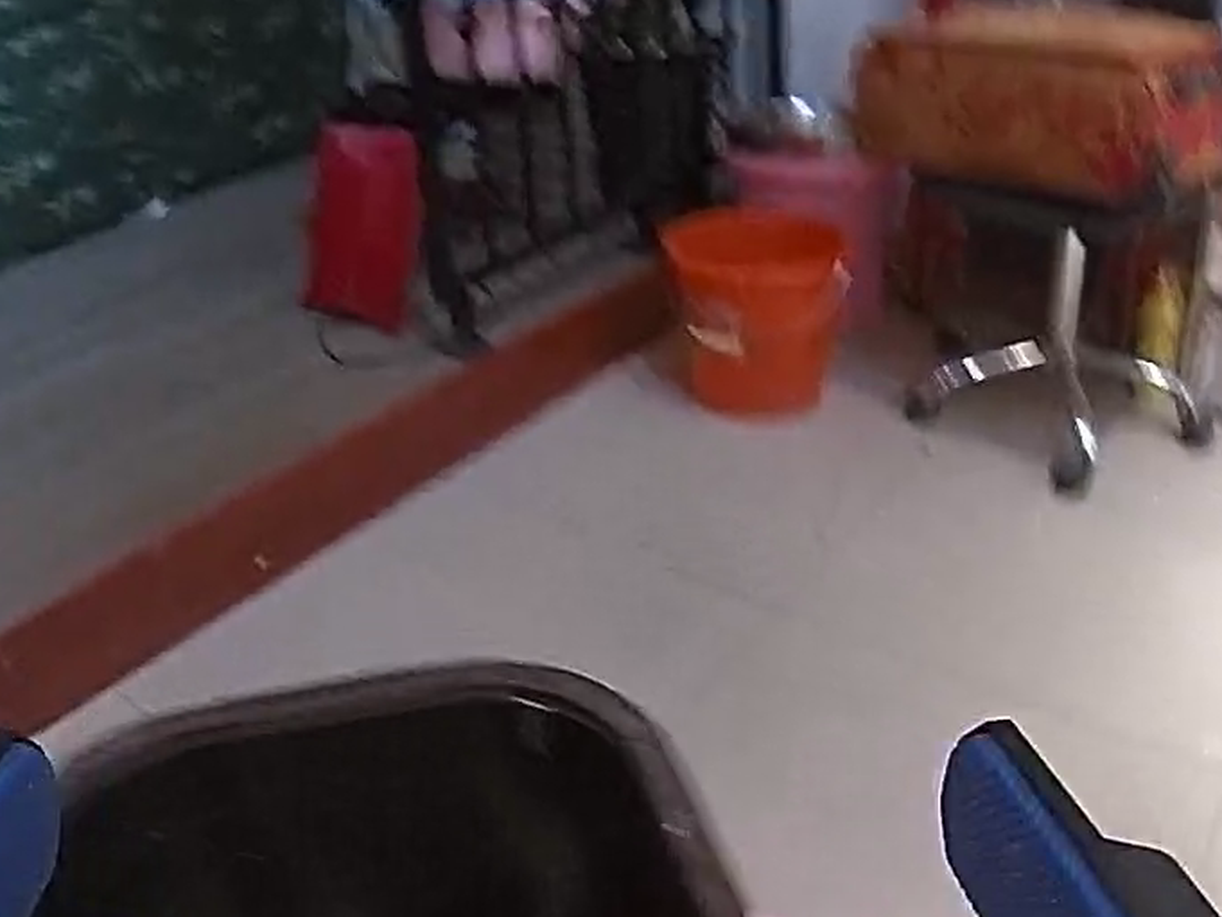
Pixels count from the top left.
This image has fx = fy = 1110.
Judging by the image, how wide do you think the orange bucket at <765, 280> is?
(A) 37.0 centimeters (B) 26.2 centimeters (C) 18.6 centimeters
(B) 26.2 centimeters
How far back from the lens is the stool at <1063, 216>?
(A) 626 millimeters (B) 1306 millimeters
(B) 1306 millimeters
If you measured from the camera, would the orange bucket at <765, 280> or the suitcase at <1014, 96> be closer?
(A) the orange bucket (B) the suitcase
(B) the suitcase
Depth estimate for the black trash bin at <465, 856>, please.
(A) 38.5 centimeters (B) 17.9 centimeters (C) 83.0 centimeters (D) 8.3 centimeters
(A) 38.5 centimeters
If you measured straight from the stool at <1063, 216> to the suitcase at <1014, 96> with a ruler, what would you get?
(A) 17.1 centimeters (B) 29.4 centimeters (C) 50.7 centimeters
(A) 17.1 centimeters
